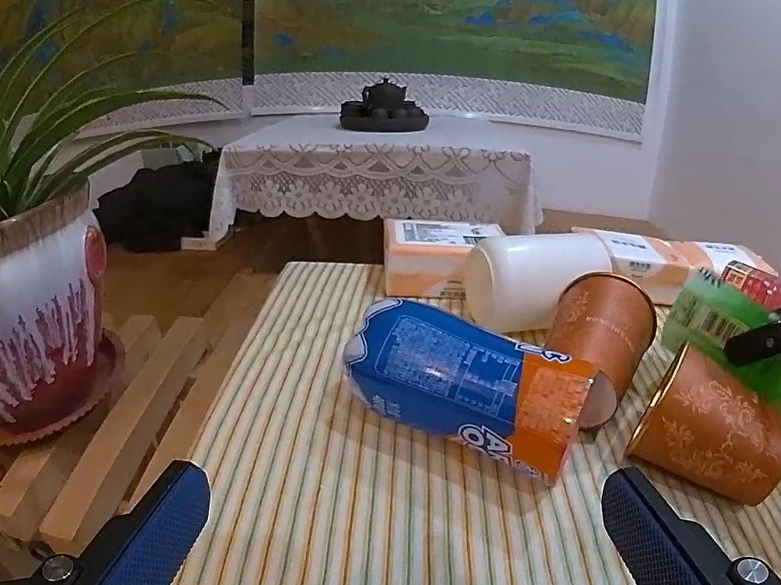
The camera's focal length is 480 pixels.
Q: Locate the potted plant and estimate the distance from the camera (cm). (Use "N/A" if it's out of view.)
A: (x=7, y=323), 19.6 centimeters
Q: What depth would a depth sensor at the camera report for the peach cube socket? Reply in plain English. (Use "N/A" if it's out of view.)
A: N/A
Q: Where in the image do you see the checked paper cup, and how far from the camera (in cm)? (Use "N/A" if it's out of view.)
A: N/A
